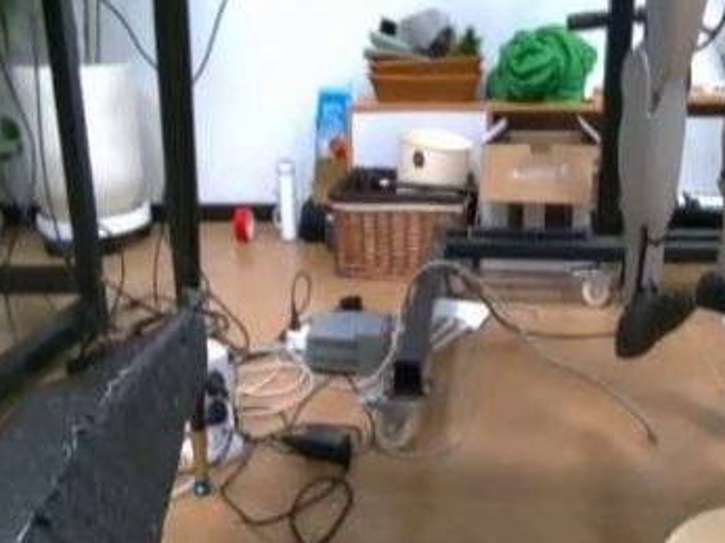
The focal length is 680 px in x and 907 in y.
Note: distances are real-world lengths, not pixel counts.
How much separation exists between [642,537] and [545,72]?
4.595ft

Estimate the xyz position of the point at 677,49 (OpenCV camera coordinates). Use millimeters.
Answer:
(492, -259, 1020)

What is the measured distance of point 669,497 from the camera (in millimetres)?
1101

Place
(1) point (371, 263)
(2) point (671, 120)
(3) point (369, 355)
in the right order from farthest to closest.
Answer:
1. (1) point (371, 263)
2. (3) point (369, 355)
3. (2) point (671, 120)

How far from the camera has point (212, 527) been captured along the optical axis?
3.694 ft

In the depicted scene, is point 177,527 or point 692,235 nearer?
point 177,527

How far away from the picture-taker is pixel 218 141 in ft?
9.145

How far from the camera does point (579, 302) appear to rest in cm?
187.1

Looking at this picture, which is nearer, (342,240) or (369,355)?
(369,355)

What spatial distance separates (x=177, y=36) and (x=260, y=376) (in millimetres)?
752

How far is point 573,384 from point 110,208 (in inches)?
69.46

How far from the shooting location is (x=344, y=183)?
7.303 ft

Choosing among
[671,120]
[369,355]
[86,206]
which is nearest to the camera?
[671,120]

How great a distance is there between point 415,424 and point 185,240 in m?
0.550

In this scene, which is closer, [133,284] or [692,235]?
[692,235]

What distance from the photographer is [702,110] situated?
2.120m

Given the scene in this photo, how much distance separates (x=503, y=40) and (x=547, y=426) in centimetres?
146.0

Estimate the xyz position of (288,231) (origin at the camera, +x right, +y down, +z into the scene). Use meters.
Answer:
(-0.266, -0.108, 2.565)

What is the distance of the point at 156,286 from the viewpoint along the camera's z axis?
2210mm

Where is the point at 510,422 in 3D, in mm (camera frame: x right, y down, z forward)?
(306, 231, 1353)

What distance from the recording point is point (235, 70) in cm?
272.0

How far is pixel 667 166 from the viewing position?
3.522ft

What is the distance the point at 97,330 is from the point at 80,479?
1885 millimetres
